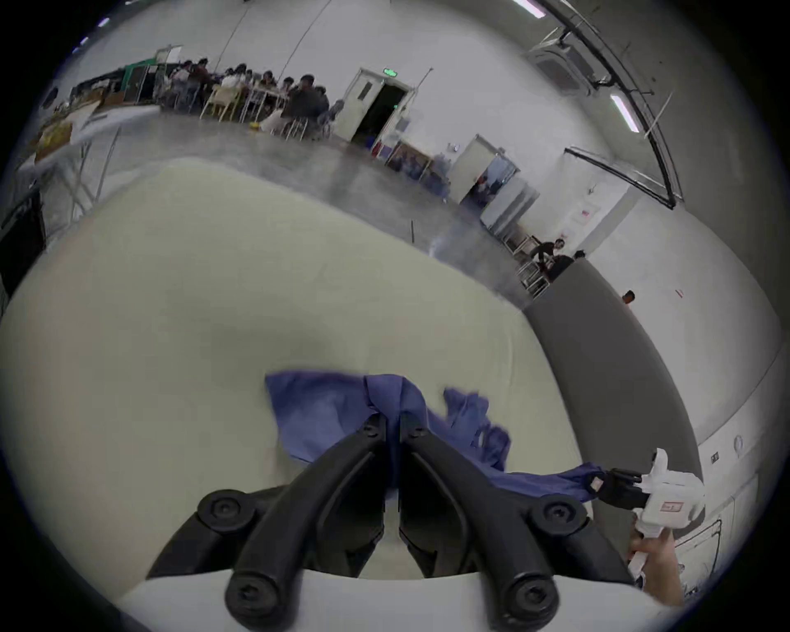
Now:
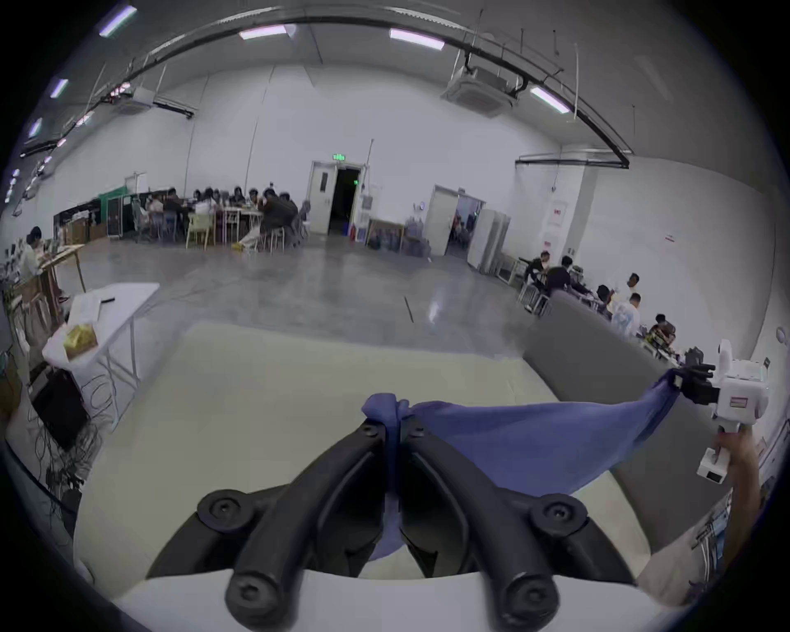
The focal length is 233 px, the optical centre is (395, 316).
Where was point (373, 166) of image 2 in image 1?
[422, 93]
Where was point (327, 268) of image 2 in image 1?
[340, 169]
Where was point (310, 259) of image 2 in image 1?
[325, 157]
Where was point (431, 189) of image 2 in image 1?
[472, 137]
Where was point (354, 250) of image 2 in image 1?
[372, 164]
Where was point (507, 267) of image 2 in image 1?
[516, 240]
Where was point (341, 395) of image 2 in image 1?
[324, 256]
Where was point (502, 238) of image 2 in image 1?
[523, 210]
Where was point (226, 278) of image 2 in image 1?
[232, 149]
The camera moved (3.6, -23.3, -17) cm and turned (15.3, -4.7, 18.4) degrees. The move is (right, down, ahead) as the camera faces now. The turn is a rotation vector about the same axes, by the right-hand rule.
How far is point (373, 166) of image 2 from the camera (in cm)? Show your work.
In image 1: (422, 93)
Lens distortion: too large to triangulate
Depth ~ 560.1 cm
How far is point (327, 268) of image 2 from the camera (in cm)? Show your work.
In image 1: (340, 169)
Lens distortion: too large to triangulate
Depth ~ 373.2 cm
